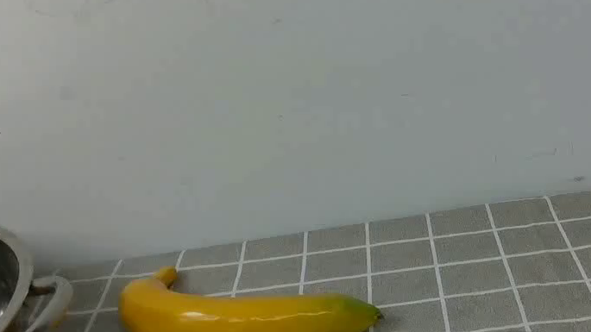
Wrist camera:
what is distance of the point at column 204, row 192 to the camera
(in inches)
25.1
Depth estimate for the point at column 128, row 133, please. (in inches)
24.2
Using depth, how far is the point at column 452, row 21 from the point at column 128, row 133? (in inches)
10.1
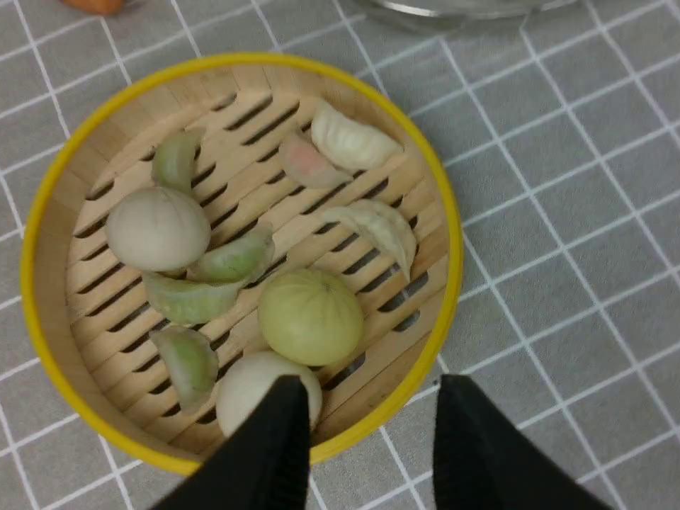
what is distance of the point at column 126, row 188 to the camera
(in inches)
15.0
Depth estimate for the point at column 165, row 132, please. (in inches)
15.2
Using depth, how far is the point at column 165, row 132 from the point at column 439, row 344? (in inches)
8.1
